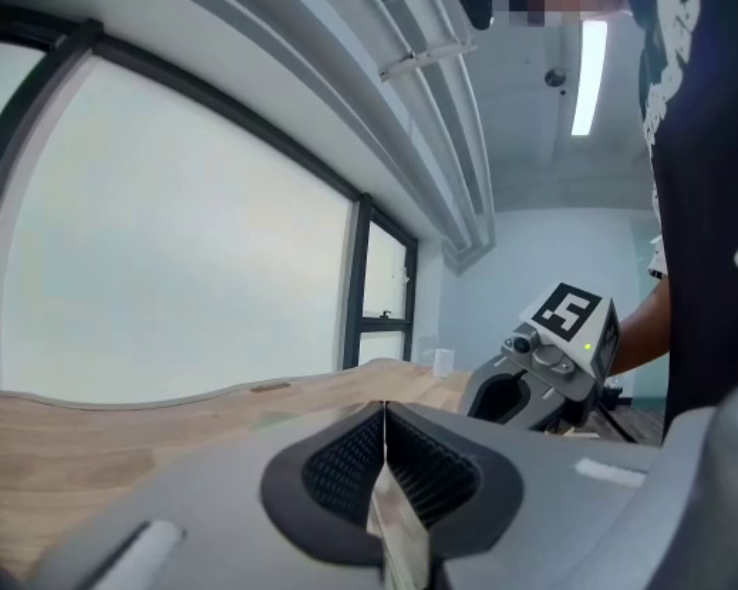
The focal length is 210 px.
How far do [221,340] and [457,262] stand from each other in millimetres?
2639

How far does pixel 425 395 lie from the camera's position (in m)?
0.57

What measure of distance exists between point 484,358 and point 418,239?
165.1 cm

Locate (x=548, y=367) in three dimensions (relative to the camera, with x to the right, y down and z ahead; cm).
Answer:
(15.9, 6.6, 15.0)

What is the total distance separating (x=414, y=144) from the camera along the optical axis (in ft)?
3.70

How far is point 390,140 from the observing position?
3.646 ft

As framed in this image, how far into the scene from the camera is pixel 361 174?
45.92 inches

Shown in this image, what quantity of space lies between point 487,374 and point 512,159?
11.100 feet

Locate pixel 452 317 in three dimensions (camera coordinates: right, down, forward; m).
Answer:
(1.032, 0.283, 2.509)

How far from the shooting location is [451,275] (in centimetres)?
242.6

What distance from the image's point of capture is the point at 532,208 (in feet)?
7.24

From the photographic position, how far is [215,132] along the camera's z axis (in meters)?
0.66

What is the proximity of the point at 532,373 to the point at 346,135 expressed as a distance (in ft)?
3.65

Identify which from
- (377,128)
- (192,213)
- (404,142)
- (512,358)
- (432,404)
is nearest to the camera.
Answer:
(512,358)

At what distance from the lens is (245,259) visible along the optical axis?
0.85 meters

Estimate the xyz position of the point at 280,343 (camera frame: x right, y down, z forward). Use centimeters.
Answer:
(-43.5, 23.8, 100.8)

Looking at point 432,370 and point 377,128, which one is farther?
point 377,128

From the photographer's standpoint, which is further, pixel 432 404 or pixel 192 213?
pixel 192 213

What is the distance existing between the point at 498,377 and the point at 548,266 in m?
2.78

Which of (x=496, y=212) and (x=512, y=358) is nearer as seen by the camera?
(x=512, y=358)

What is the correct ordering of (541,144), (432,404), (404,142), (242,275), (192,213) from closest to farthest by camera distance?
(432,404) < (192,213) < (242,275) < (404,142) < (541,144)

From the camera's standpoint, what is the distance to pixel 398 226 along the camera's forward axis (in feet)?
5.84

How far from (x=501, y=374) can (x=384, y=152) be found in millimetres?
1259
